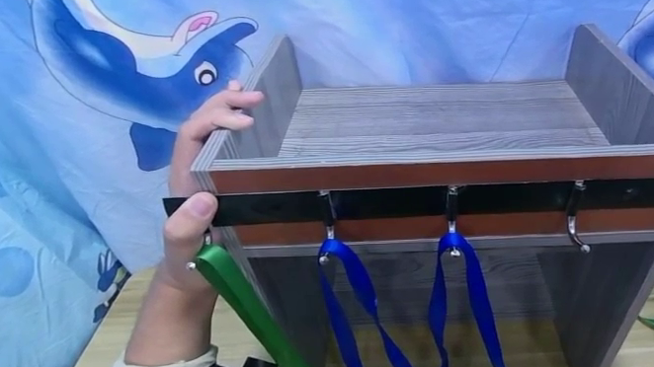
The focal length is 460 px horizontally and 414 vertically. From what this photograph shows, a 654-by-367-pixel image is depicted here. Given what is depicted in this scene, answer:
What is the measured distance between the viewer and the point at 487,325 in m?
0.340

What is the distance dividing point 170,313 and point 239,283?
62 millimetres

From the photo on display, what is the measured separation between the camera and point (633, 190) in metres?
0.264

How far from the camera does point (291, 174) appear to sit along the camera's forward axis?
0.936 ft

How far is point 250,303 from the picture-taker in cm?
34.0

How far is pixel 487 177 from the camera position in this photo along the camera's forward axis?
26.4 cm

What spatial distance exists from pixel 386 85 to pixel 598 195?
30.4cm

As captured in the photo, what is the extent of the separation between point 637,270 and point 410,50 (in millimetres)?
335

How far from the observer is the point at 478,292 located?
314mm

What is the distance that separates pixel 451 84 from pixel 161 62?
308 millimetres

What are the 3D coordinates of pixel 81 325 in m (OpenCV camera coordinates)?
(-0.311, 0.204, 0.681)

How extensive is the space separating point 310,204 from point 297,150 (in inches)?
5.22

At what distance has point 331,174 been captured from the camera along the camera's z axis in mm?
283

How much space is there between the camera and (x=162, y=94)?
53.1 cm

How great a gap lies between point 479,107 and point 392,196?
213 millimetres

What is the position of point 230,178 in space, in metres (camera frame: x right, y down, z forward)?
(-0.056, -0.004, 0.292)

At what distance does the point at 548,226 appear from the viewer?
11.65 inches

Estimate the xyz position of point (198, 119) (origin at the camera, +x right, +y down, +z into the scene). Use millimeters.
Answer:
(-82, -47, 322)
